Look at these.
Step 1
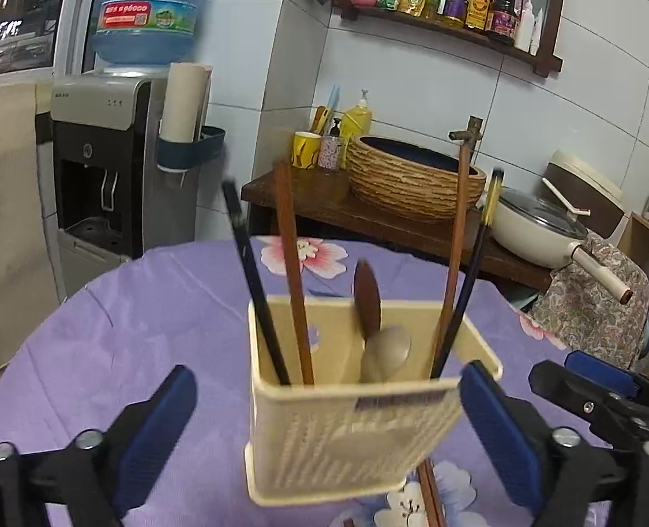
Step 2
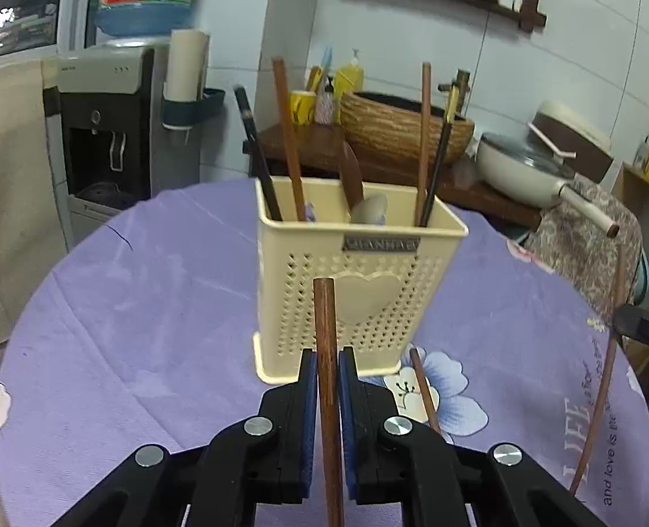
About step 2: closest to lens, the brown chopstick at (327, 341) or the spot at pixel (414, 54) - The brown chopstick at (327, 341)
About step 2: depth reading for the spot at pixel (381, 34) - 102.0 cm
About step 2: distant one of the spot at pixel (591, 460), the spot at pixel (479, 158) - The spot at pixel (479, 158)
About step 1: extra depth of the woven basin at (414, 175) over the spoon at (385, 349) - 56.0 cm
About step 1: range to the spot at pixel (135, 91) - 55.6 cm
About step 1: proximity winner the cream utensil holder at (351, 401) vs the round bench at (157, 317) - The cream utensil holder
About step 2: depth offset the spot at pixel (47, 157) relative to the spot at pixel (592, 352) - 34.6 cm
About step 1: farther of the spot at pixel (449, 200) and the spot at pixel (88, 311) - The spot at pixel (449, 200)
